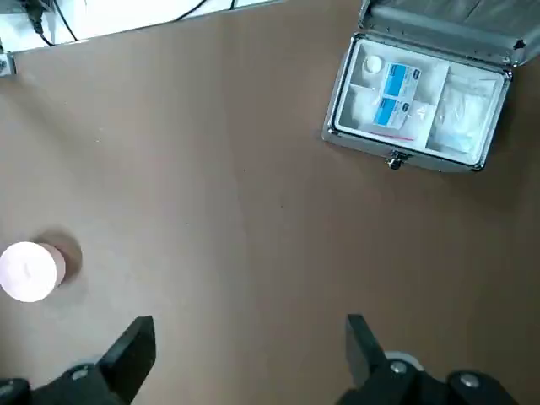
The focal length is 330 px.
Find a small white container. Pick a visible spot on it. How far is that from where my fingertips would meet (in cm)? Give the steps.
Where the fingertips would meet: pixel (253, 318), depth ≈ 15.6 cm
Small white container: pixel (32, 267), depth ≈ 64.1 cm
Forward = object depth - fingertip depth = 64.1 - 15.6 = 48.5 cm
Right of the fingertips ≈ -46.4 cm
Down from the fingertips ≈ 7.2 cm
Distance = √(forward² + right² + down²) = √(48.5² + (-46.4)² + 7.2²) = 67.5 cm
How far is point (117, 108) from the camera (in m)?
0.647
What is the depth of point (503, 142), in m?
0.611
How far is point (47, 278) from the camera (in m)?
0.637
